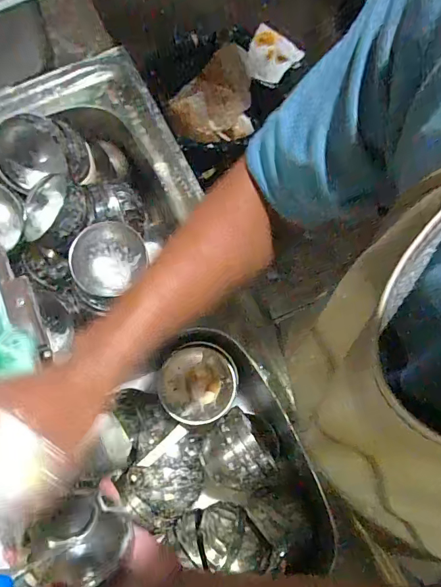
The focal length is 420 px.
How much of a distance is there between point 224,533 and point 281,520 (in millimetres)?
82

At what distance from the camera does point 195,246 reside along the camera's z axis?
39.8 cm

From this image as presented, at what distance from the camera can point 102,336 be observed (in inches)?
13.53

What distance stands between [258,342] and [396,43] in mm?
373

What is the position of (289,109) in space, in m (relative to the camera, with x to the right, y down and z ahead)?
(0.053, -0.138, 0.357)

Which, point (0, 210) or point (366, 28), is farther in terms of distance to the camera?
point (0, 210)

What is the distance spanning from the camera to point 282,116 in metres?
0.361

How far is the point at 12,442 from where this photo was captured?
0.271m

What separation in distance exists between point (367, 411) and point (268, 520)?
37.4 cm

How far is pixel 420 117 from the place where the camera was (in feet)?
0.824

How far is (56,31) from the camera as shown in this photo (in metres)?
0.751

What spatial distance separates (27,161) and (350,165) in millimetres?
592

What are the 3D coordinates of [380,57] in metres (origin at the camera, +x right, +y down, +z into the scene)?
(0.094, -0.135, 0.278)

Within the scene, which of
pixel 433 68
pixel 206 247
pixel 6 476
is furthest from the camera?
pixel 206 247

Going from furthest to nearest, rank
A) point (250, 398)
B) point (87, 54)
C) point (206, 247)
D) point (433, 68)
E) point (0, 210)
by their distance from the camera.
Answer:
point (87, 54), point (0, 210), point (250, 398), point (206, 247), point (433, 68)

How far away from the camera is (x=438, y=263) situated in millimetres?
232

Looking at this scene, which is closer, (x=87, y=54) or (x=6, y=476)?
(x=6, y=476)

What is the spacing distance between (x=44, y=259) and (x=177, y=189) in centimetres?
24.4

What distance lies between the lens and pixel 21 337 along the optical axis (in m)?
0.389

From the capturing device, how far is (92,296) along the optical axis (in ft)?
2.068

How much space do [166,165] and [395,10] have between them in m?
0.466

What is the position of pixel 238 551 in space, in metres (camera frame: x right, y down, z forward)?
(0.024, 0.350, 0.524)

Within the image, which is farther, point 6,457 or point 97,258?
point 97,258
